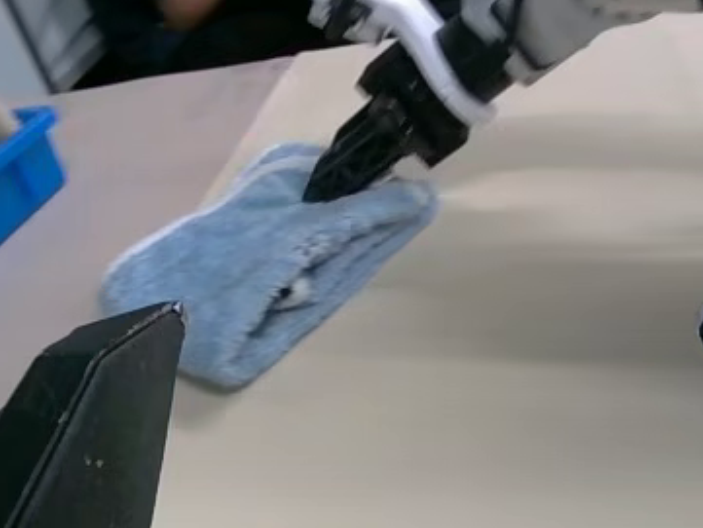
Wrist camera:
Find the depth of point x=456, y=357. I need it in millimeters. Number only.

330

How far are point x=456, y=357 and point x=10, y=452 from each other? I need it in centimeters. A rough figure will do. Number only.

28

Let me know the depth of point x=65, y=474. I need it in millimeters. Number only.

67

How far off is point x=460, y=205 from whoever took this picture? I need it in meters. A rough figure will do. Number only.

0.44

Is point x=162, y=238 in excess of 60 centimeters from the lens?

no

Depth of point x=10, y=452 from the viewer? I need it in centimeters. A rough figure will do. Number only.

7

